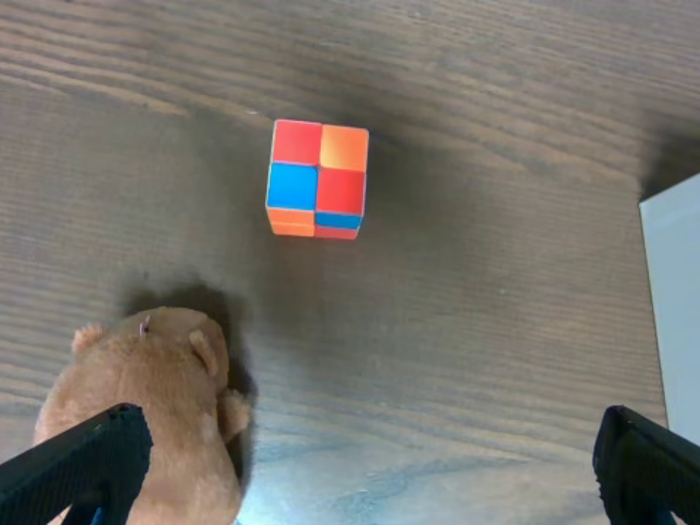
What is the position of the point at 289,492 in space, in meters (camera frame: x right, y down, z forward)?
(-0.033, 0.125, 0.258)

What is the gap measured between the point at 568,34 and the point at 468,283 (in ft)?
0.666

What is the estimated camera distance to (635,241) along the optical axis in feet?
1.006

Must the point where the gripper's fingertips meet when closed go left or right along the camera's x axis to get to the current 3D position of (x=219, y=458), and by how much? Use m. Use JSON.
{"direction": "left", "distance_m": 0.060}

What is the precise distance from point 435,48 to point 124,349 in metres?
0.269

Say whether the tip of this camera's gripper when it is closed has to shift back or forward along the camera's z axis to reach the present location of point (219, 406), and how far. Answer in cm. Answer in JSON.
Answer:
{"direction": "forward", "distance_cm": 13.9}

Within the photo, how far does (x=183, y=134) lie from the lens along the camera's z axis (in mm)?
295

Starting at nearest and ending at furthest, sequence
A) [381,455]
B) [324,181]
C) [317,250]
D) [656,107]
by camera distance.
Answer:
[324,181] < [381,455] < [317,250] < [656,107]

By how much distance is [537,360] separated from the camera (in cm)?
28.4

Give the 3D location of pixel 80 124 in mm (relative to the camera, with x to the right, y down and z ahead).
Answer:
(-163, -84, 291)

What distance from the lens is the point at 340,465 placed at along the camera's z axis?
263 millimetres

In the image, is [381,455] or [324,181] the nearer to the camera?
[324,181]

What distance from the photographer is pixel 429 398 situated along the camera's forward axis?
274 millimetres

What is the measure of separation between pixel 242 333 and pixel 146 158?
12.2 cm

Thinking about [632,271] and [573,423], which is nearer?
[573,423]

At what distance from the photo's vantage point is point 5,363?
10.22 inches

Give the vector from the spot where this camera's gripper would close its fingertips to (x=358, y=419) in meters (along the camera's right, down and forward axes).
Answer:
(0.003, 0.055, 0.173)

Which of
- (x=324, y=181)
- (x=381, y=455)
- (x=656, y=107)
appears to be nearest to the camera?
(x=324, y=181)

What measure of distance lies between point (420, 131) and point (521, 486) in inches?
8.86

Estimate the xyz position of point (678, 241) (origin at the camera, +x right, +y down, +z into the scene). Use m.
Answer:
(0.196, -0.013, 0.273)

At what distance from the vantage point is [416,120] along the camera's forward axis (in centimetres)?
31.1

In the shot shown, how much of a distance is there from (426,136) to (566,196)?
10.1cm

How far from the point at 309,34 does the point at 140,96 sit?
11.7 centimetres

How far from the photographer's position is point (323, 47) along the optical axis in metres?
0.317

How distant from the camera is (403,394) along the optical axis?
274mm

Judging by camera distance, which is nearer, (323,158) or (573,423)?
(323,158)

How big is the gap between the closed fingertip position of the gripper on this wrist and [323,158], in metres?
0.175
